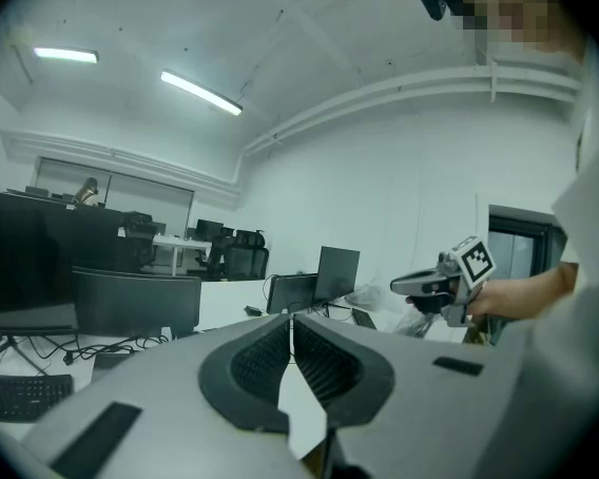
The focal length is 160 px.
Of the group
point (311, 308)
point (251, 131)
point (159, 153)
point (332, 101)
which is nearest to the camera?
point (311, 308)

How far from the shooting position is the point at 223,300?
0.949 metres

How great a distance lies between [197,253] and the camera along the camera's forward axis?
10.732 ft

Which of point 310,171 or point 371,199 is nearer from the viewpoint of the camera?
point 371,199

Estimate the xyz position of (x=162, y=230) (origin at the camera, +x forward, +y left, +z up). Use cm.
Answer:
(250.6, 267.6, 16.0)

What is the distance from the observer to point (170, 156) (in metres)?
2.365

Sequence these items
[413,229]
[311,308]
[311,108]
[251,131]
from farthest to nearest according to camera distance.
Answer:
[251,131]
[311,108]
[413,229]
[311,308]

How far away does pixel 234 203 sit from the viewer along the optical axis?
3.649m

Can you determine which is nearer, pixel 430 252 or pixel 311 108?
pixel 430 252

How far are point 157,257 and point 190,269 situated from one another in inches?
30.61

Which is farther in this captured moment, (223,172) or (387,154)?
(223,172)

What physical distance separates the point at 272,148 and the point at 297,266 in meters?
2.449

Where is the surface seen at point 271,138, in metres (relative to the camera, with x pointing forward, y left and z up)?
(2.382, 0.457, 1.710)

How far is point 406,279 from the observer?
290 millimetres

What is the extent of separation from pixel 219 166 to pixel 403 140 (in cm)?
346.7

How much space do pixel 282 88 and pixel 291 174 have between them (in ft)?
4.556

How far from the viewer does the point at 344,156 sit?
1.863 meters

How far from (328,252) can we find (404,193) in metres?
1.083

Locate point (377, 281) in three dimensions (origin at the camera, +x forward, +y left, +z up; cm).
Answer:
(131.4, -68.2, -36.7)

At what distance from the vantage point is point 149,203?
95.68 inches

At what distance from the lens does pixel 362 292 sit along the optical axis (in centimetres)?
127.7

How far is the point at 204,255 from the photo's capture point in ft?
8.850

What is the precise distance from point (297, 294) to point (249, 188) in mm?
3039
